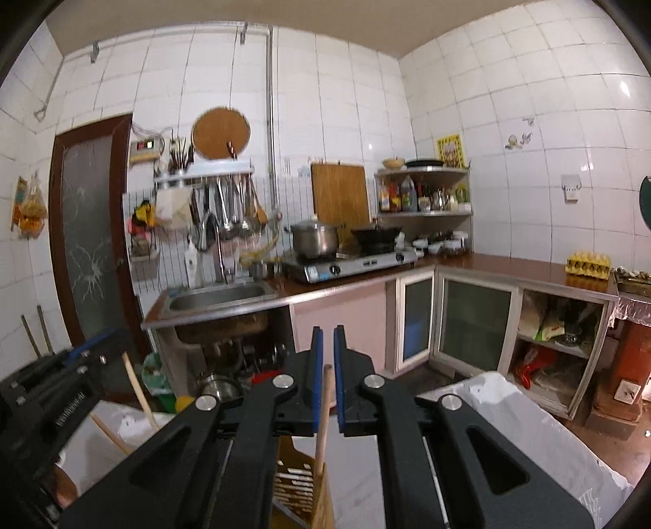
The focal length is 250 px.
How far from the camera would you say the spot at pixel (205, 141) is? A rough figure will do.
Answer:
About 4 feet
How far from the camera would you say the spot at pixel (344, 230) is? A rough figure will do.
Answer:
About 6 feet
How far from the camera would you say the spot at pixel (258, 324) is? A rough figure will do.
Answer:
About 3 feet
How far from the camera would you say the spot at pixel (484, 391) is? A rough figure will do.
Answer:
About 1 foot
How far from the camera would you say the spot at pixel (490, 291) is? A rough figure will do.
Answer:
About 4 feet
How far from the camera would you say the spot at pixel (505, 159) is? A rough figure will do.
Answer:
About 4 feet
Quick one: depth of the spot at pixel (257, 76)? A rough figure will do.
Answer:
About 4 feet
